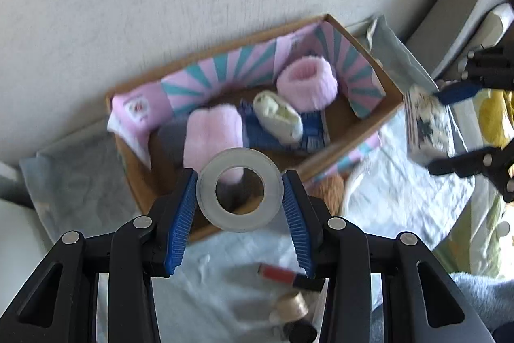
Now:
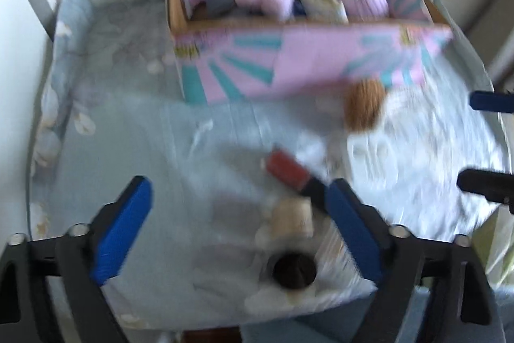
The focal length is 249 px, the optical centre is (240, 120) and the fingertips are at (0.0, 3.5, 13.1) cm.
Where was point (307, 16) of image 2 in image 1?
[261, 127]
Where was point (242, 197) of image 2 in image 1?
[251, 299]
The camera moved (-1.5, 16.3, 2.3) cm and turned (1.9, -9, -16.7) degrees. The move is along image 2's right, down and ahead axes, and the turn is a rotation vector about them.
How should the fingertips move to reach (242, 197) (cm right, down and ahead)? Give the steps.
Match in image 1: (251, 299)
Lens distortion: too large to triangulate
Depth by eye ≈ 22.0 cm
Right of the camera ≈ 0.2 cm
Down from the camera ≈ 7.1 cm
Offset = (right, down, depth) - fingertips = (0.2, 7.1, 22.0) - (0.0, 3.5, 13.1) = (0.2, 3.6, 8.9) cm
Is that point where the fingertips would close? no
